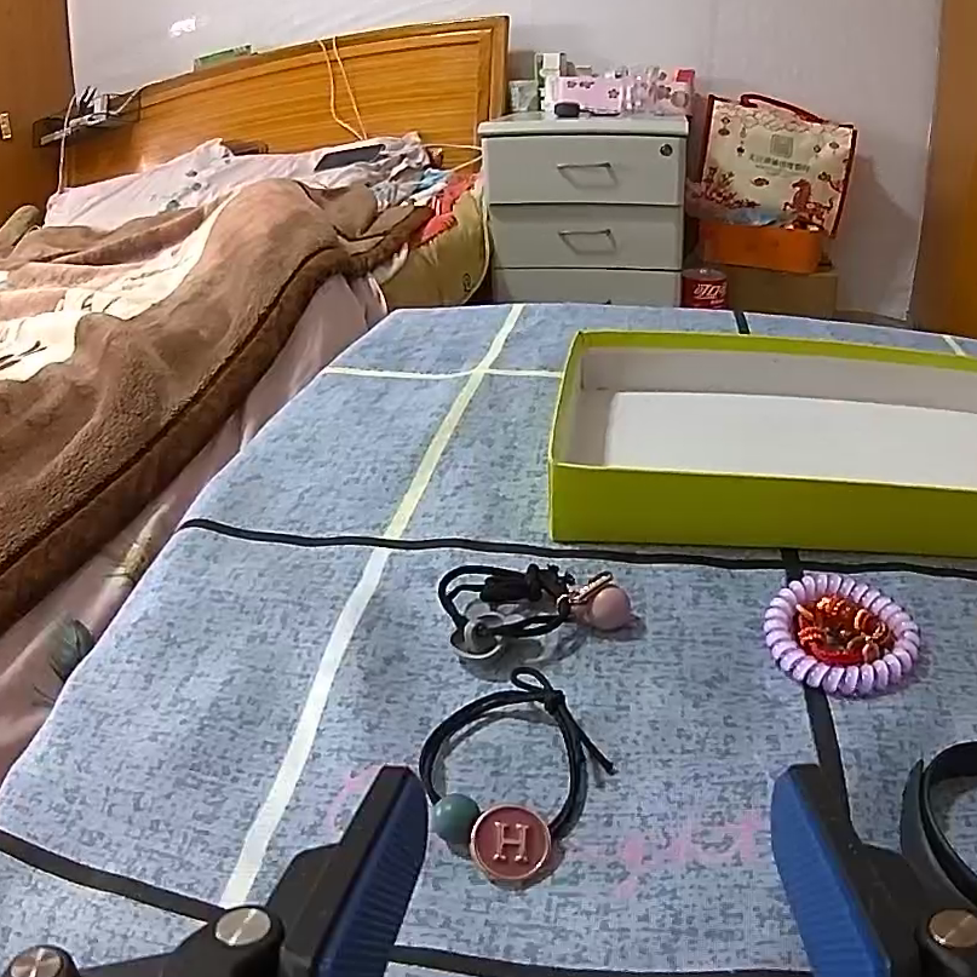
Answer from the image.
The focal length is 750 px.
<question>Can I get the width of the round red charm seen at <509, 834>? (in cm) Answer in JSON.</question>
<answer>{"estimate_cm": 2.0}</answer>
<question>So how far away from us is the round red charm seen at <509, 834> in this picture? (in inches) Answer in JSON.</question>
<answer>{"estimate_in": 7.0}</answer>
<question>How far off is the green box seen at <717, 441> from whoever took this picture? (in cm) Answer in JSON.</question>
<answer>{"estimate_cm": 34.5}</answer>
